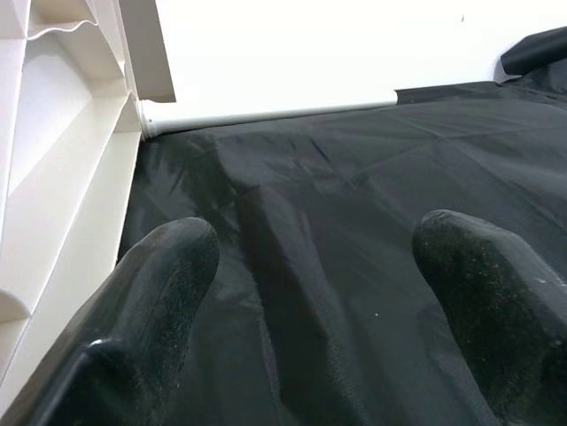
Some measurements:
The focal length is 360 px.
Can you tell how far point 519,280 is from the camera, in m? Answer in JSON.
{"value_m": 0.063}
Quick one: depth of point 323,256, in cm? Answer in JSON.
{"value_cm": 24.5}
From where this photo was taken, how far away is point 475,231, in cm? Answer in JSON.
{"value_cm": 7.8}
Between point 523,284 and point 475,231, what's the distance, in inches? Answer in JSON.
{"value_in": 0.7}
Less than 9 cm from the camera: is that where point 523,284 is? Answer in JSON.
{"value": true}
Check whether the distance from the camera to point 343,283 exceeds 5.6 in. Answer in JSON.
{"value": true}
